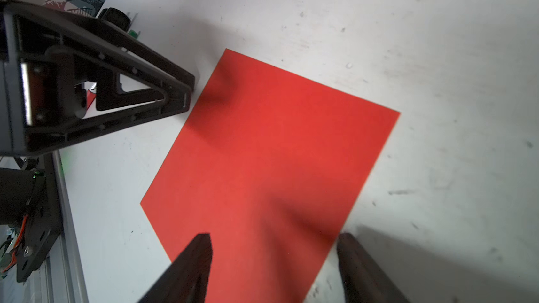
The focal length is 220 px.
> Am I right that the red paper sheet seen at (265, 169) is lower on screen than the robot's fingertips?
No.
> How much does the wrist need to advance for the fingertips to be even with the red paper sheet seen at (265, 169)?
1.7 in.
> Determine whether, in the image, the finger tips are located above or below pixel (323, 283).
Above.
